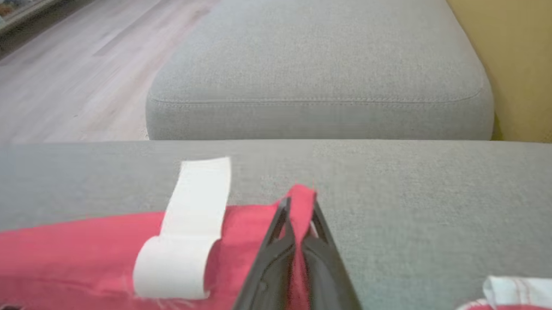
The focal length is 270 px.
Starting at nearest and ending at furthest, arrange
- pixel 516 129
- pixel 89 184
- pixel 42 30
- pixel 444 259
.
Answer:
1. pixel 444 259
2. pixel 89 184
3. pixel 516 129
4. pixel 42 30

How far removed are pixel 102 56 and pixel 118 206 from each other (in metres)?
1.59

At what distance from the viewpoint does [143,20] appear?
71.62 inches

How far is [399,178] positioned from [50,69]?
1.89 m

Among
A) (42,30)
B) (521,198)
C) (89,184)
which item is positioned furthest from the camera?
(42,30)

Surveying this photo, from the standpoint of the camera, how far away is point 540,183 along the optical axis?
19.7 centimetres

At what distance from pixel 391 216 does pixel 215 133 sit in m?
0.31

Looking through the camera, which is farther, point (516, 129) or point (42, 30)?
point (42, 30)

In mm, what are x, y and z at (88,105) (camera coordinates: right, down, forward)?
(-763, -200, 1160)

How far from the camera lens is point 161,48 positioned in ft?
4.81

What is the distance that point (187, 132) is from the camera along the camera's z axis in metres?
0.43

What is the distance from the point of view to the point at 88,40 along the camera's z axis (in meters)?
1.73

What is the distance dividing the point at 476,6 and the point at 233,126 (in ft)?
1.68

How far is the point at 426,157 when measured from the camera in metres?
0.24

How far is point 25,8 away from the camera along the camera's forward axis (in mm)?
1907

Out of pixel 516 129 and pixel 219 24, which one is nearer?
pixel 516 129

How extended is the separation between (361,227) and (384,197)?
3.5 centimetres

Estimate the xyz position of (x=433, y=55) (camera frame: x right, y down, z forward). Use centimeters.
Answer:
(22.7, -14.3, 38.4)

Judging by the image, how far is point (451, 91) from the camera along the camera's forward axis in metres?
0.34

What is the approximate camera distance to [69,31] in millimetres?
1921

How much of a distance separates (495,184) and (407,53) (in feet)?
0.84

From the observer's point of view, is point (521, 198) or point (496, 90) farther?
point (496, 90)

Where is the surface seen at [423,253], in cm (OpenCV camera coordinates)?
(9.5, 6.3, 16.1)
